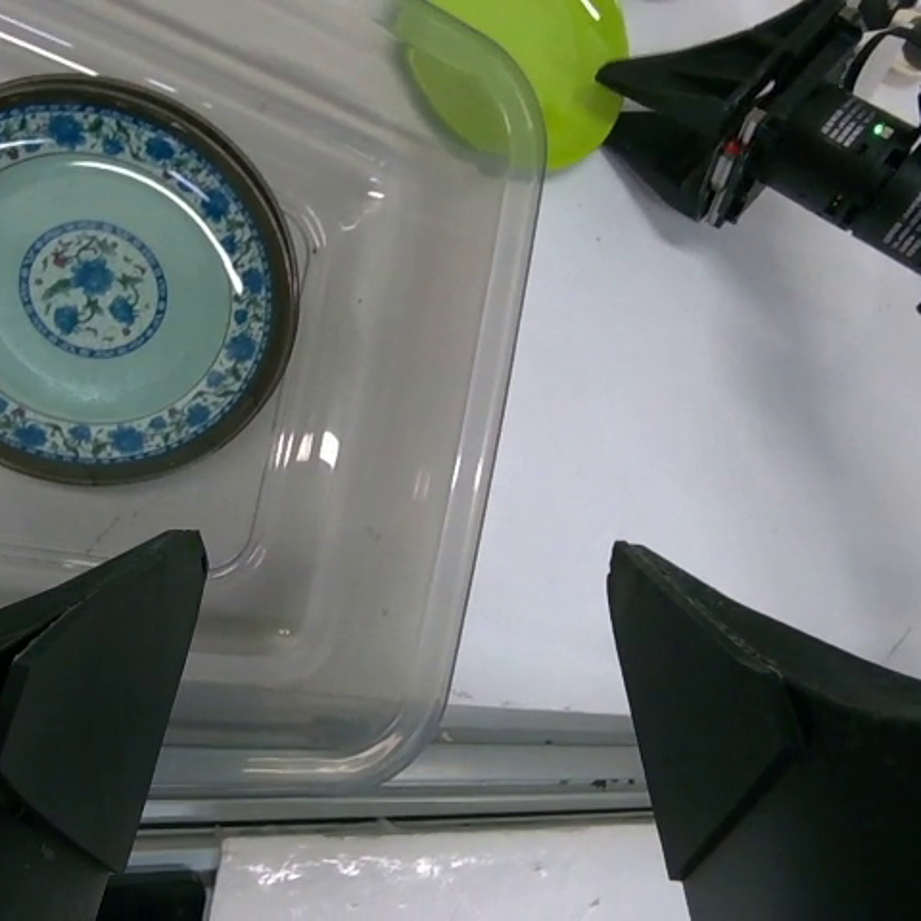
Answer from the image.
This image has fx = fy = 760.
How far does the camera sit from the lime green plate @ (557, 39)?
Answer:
Depth: 16.7 inches.
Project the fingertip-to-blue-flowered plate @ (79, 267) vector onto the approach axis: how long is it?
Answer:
Something like 6.4 inches.
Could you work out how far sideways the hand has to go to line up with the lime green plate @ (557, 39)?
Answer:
2.9 inches right to line up with the lime green plate @ (557, 39).
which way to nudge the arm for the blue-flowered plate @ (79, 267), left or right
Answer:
Left, no doubt.
